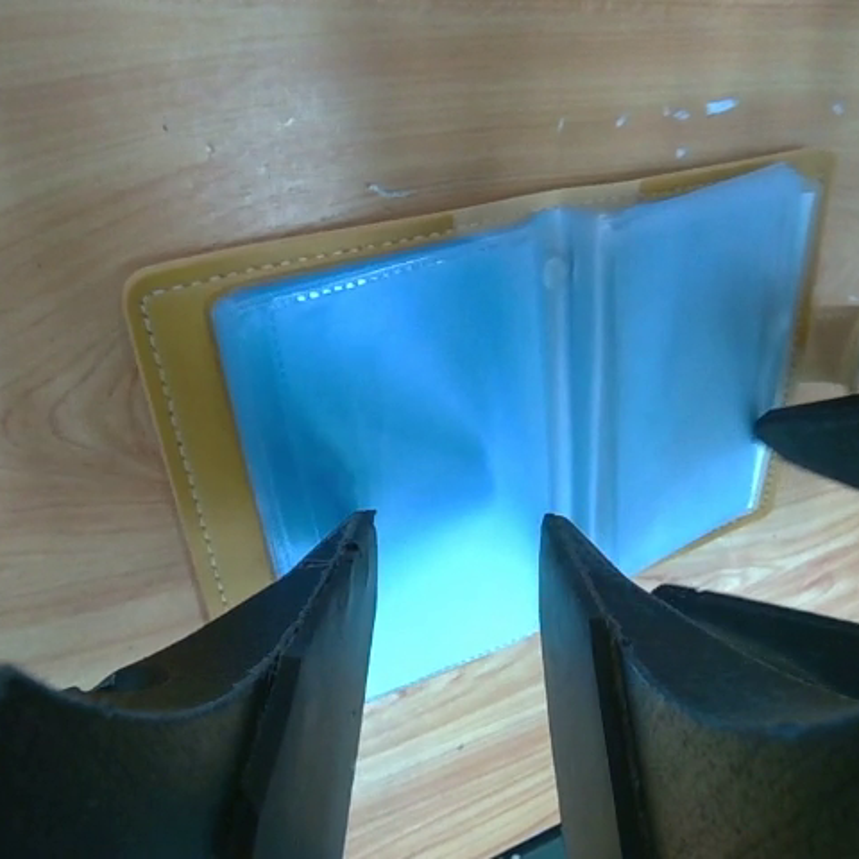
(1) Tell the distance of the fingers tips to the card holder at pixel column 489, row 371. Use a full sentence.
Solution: The card holder at pixel column 489, row 371 is located 3.3cm from the end effector's fingertips.
